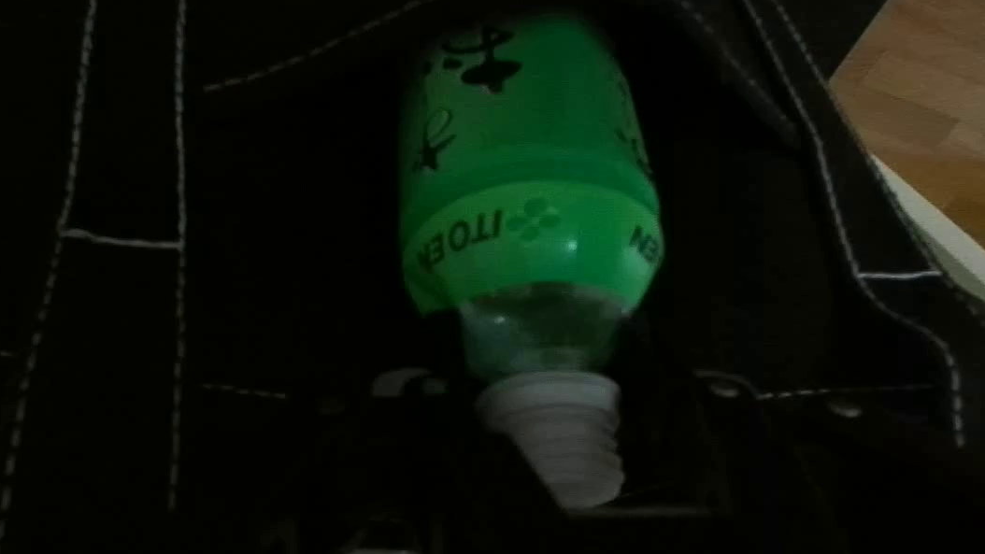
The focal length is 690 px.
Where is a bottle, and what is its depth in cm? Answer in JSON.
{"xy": [531, 233], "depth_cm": 15.0}
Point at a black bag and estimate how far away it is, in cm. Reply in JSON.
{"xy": [124, 97], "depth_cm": 17.5}
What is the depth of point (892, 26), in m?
0.95
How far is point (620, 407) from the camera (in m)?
0.14
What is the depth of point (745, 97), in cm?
19.9
